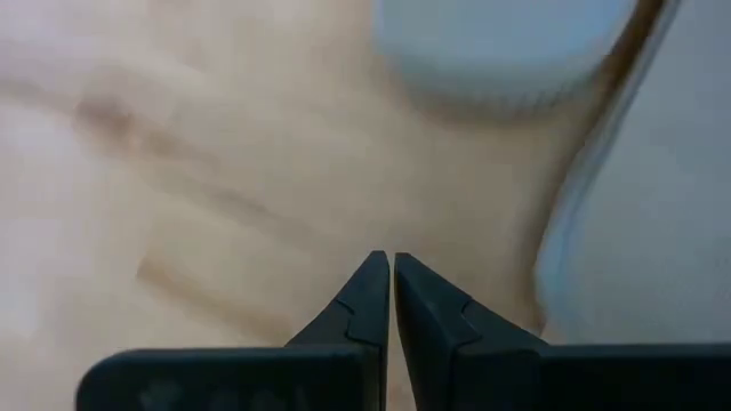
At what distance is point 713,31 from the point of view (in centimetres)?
11.0

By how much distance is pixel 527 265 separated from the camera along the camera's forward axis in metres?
0.122

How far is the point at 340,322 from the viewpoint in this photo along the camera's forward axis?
0.065 m

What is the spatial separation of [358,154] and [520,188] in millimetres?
58

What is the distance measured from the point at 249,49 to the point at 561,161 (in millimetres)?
129

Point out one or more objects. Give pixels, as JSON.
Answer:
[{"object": "grey slides", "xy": [503, 47]}]

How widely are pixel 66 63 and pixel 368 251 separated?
0.177 metres

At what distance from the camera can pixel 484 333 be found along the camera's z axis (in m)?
0.060

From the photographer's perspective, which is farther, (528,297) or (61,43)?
(61,43)

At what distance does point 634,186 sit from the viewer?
0.370 feet

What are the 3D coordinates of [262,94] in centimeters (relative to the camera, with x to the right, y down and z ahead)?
(-4.1, -4.5, 15.0)

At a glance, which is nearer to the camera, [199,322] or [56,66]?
[199,322]

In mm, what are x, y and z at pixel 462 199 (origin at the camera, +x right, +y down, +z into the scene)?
(34, -2, 128)

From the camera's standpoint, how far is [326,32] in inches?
5.86

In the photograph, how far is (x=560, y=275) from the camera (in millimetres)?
117

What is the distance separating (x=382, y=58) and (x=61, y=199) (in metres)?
0.156

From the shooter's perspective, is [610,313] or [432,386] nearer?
[432,386]

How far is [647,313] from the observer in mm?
109
